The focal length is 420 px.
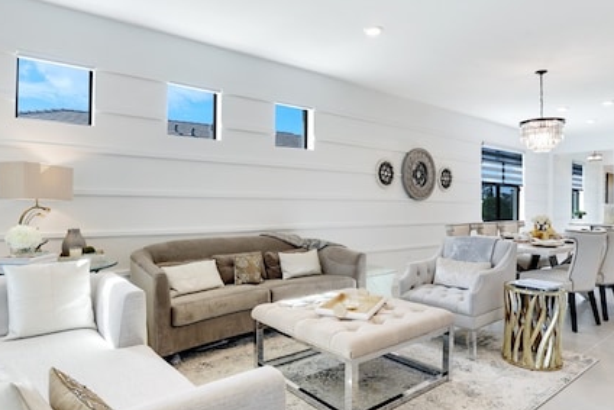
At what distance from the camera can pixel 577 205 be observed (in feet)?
33.5

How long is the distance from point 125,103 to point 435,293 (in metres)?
3.22

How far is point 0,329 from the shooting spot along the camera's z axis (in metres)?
2.36

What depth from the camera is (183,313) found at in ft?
10.1

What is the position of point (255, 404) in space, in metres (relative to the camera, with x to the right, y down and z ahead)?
(-0.15, 0.57, 1.19)

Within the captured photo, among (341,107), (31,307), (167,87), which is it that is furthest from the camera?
(341,107)

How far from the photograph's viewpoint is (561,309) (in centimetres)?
299

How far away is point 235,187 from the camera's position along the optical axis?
4.50m

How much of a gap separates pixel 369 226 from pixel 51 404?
16.4 ft

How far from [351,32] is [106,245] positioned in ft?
9.80

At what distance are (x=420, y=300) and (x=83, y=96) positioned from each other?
3420 millimetres

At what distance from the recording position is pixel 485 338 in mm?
3668

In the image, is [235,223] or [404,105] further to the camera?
[404,105]

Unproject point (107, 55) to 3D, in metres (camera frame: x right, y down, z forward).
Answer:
(-1.78, -1.33, 3.69)

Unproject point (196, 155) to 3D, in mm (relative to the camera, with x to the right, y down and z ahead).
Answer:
(-1132, -503, 4234)

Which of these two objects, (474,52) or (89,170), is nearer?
(89,170)

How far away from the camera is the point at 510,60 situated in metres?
4.56

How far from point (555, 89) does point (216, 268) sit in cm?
508

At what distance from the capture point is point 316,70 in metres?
5.11

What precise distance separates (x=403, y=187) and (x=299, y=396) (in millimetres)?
4335

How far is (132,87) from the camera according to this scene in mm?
3842

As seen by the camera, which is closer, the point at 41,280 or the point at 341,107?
the point at 41,280

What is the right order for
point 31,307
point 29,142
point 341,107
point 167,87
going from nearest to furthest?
point 31,307
point 29,142
point 167,87
point 341,107
